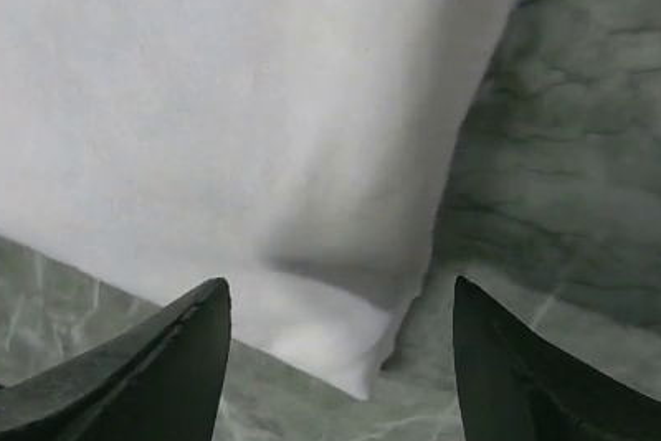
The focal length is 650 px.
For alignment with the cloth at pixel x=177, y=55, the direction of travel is left.
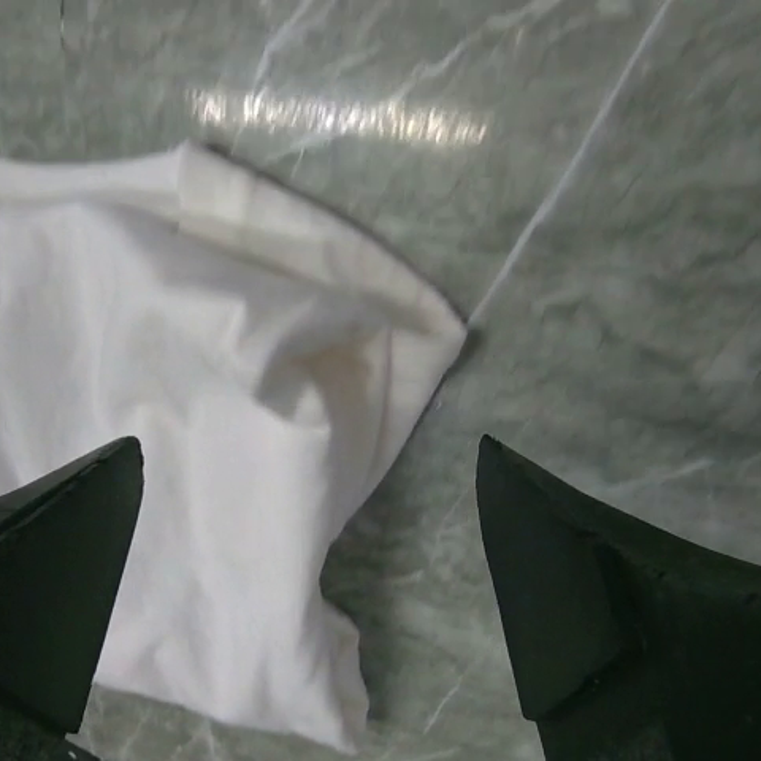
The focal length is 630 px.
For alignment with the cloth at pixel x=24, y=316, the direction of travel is left.
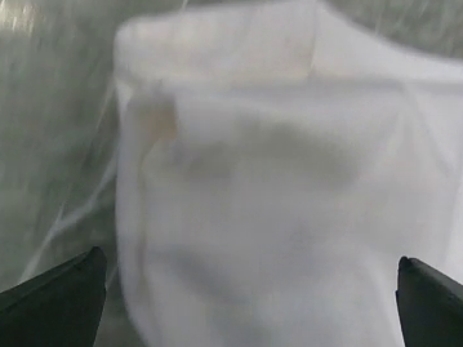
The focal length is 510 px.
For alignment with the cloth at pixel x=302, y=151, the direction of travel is right.
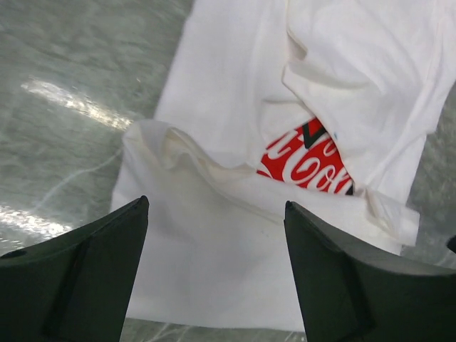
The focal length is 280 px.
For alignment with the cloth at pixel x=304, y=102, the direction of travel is right.
